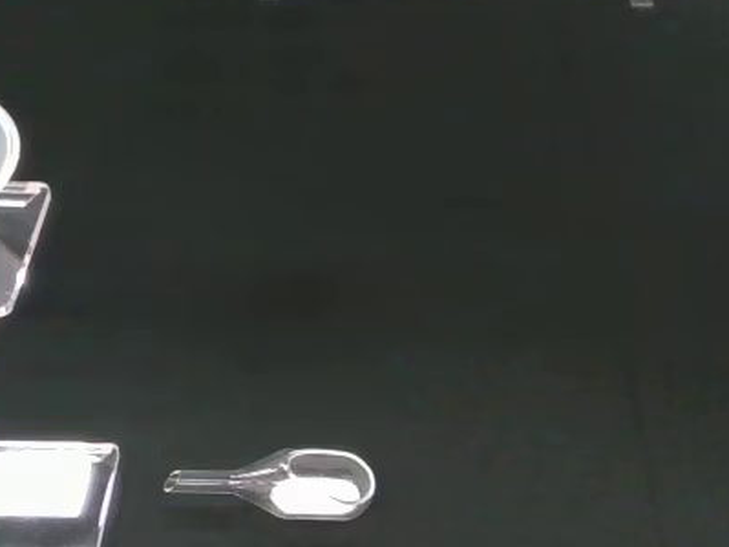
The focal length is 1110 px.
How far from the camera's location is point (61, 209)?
0.741m

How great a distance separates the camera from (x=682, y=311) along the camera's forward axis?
2.228ft

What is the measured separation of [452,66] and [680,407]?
14.44 inches

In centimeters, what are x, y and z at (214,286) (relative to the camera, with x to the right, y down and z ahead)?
(-9.2, 0.8, 68.8)

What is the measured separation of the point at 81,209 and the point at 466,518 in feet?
1.118

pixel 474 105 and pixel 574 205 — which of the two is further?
pixel 474 105

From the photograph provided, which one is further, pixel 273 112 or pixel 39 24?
pixel 39 24

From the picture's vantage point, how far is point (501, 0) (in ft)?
3.139

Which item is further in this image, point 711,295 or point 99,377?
point 711,295

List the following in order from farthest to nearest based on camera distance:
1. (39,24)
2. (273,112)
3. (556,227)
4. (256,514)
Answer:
(39,24) → (273,112) → (556,227) → (256,514)

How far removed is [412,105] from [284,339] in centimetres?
25.9

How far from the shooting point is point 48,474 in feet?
1.899

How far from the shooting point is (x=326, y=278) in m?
0.696

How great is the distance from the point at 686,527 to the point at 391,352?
0.191m

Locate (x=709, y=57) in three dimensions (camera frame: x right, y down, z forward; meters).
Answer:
(0.274, -0.171, 0.895)

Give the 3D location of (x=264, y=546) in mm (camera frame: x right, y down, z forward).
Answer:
(-50, 135, 549)

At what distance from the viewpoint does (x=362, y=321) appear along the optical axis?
26.28 inches

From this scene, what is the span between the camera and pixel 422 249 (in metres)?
0.718

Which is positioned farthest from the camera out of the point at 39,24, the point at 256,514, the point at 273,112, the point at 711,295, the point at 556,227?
the point at 39,24

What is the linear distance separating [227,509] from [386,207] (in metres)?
0.260

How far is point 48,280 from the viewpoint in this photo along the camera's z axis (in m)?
0.690

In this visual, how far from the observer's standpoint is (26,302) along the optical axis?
67.5 centimetres

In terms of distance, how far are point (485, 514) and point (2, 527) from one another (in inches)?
9.48
